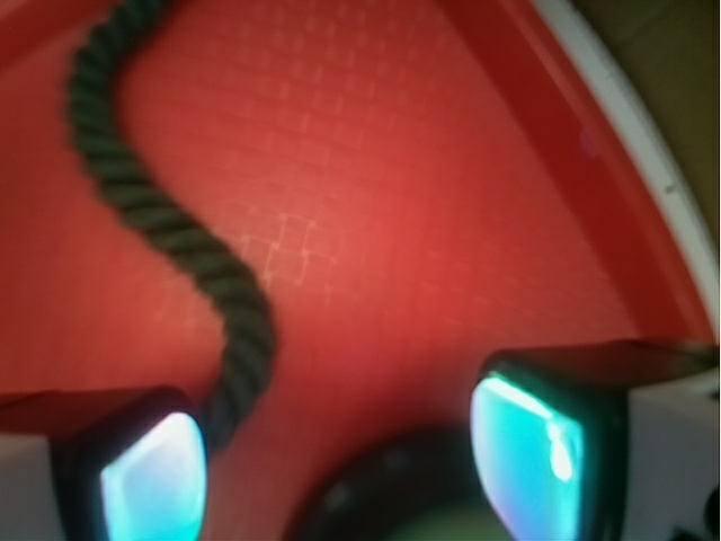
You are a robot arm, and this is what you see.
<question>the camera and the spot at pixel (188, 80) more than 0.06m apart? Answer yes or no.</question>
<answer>yes</answer>
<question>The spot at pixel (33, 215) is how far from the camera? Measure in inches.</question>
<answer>3.7in</answer>
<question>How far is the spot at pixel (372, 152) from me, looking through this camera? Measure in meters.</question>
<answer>0.111m</answer>
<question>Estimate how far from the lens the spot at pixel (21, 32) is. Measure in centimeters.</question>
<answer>9.4cm</answer>
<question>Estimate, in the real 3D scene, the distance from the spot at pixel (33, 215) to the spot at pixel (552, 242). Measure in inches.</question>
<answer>6.0in</answer>
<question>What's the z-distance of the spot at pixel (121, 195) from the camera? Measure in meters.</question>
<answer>0.096m</answer>
